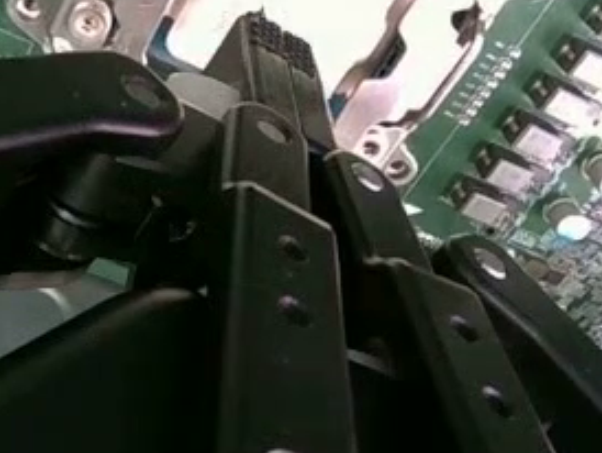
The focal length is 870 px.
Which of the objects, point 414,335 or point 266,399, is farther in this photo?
point 414,335

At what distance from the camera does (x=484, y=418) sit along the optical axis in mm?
86

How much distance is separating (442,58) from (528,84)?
0.097 ft

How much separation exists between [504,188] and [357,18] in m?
0.059

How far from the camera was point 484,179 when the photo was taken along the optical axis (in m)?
0.210

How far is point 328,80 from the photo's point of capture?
18.6 cm

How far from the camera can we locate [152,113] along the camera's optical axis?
110 mm

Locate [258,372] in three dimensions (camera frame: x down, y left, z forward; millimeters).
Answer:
(12, 4, 76)

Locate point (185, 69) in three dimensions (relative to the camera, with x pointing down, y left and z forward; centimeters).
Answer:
(-3.3, 2.5, 18.2)

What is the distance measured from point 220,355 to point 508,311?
5.3 cm

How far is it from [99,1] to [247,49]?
4.2cm

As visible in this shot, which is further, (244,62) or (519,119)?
(519,119)

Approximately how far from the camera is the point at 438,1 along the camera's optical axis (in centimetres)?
17.8

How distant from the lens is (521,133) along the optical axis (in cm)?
20.3

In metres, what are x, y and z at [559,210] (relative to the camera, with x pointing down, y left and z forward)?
(-0.005, -0.062, 0.222)

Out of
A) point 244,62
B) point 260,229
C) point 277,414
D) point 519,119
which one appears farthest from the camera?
point 519,119

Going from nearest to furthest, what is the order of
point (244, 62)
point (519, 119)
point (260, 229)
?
point (260, 229) < point (244, 62) < point (519, 119)

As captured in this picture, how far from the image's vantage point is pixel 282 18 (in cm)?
17.6

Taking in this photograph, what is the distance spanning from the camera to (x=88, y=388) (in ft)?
0.243

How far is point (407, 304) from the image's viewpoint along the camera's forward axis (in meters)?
0.100

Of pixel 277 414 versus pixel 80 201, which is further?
pixel 80 201

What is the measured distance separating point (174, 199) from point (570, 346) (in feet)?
0.177
